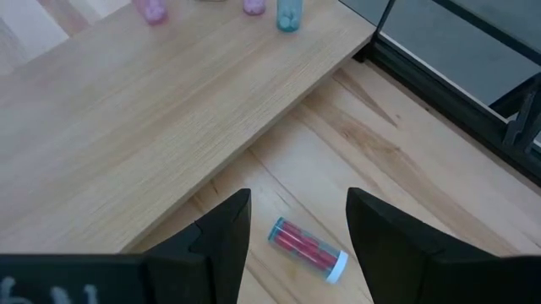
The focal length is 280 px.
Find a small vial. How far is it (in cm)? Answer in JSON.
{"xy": [290, 237], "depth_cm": 22.7}
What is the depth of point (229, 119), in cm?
23.0
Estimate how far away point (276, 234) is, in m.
0.229
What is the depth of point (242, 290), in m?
0.224
